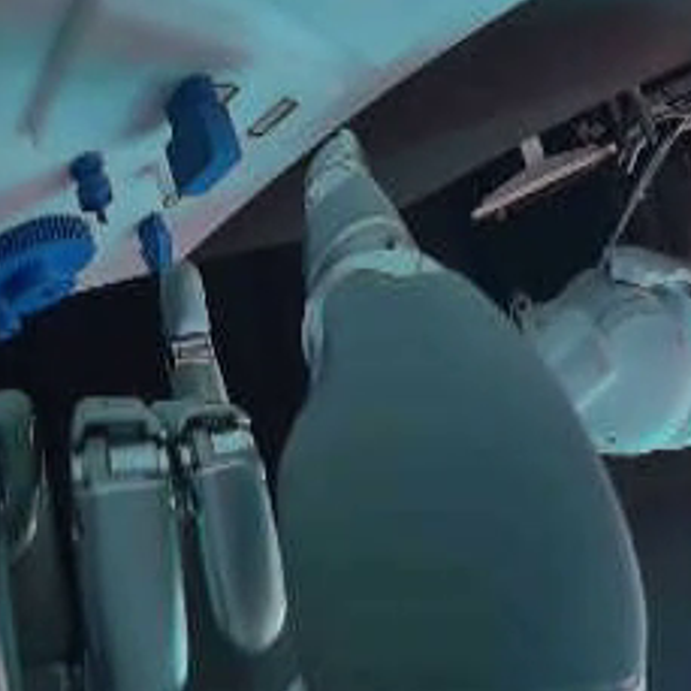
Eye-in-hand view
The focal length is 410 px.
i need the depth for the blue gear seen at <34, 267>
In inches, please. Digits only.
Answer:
6.0
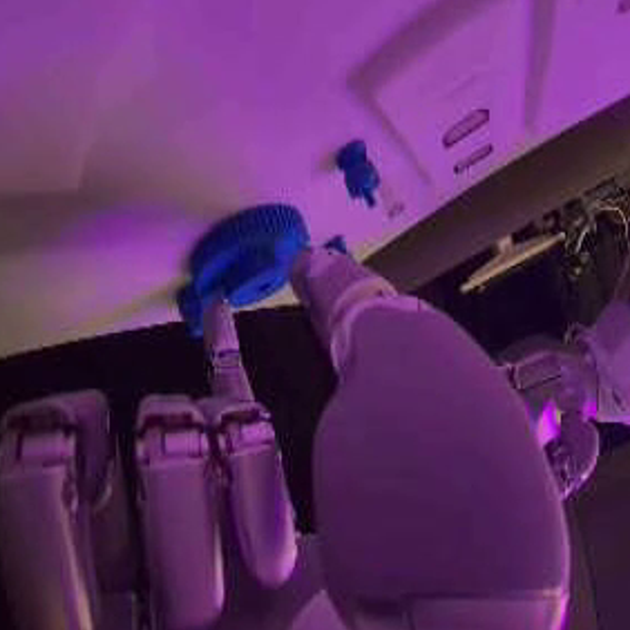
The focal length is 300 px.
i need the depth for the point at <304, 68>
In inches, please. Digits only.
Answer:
3.0
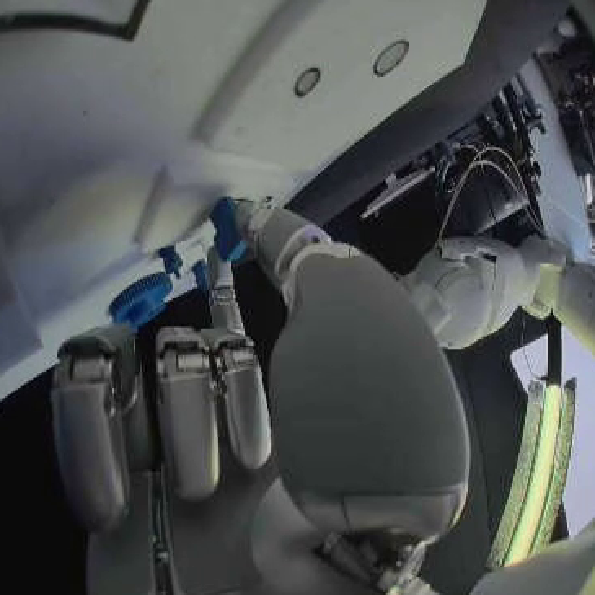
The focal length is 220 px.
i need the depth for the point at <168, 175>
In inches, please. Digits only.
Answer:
3.1
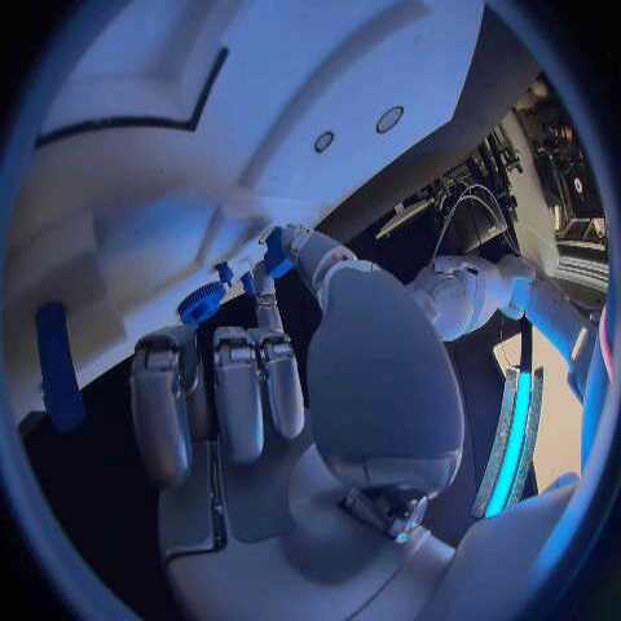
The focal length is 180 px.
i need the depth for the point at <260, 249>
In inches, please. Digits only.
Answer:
6.8
